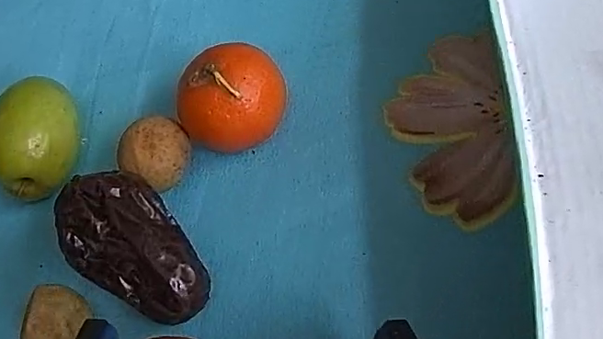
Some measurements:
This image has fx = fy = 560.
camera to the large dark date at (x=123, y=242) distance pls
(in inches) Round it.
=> Maybe 6 inches.
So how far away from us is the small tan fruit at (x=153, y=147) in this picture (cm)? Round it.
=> 18 centimeters or so.
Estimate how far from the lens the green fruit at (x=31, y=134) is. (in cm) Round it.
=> Approximately 19 centimeters.
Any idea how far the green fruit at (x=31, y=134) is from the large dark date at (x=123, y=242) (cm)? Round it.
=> About 7 centimeters.
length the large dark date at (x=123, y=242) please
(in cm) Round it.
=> 5 centimeters or so.
